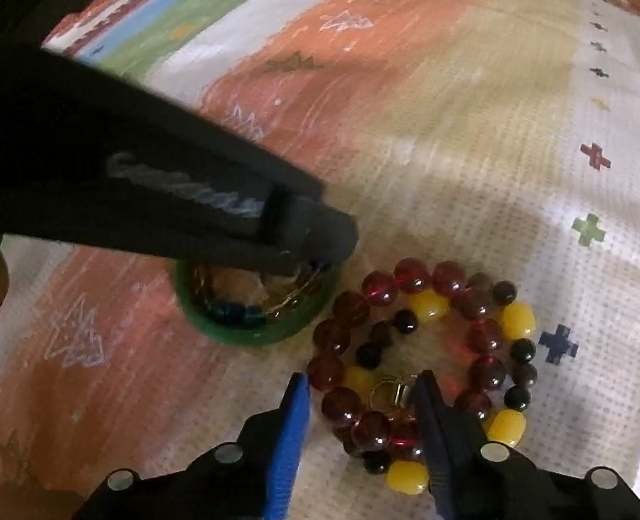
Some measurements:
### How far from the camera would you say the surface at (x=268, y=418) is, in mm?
The surface at (x=268, y=418) appears at a camera distance of 91 millimetres.

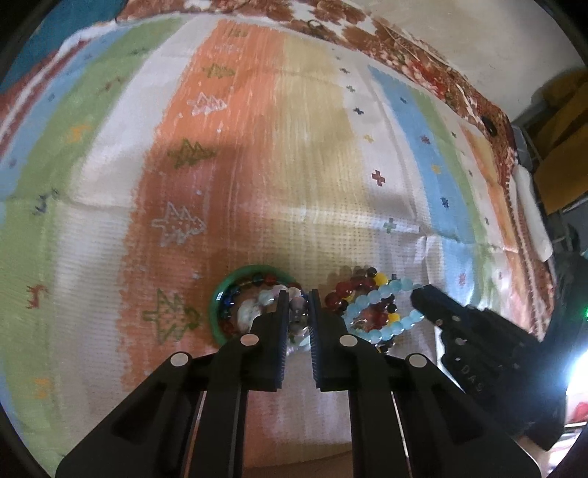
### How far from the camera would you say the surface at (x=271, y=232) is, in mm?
The surface at (x=271, y=232) appears at a camera distance of 176 millimetres.

